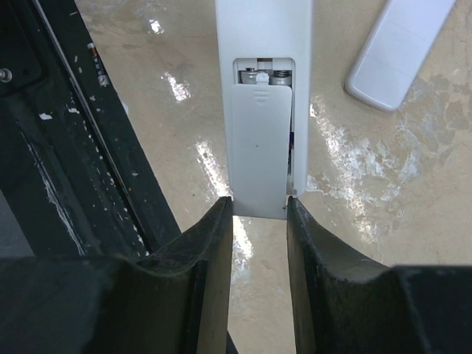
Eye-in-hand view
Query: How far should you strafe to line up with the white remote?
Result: Close to 12.5 cm to the right.
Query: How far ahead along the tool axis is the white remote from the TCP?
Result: Roughly 18.5 cm ahead of the tips.
